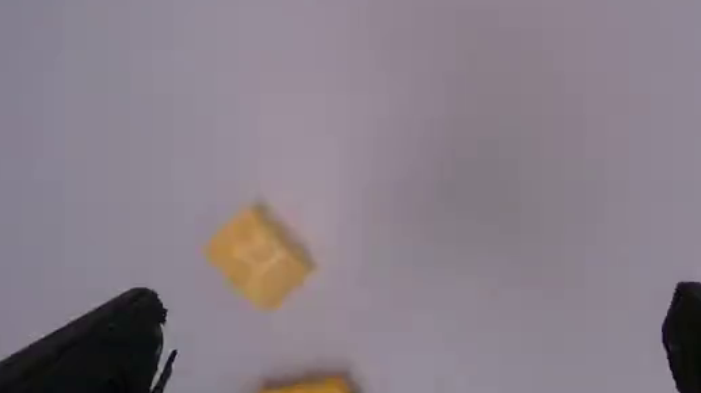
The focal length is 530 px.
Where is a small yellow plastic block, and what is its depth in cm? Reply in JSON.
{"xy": [251, 250], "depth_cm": 27.7}
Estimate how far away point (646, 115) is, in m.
0.299
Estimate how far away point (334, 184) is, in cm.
29.5
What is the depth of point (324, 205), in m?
0.294
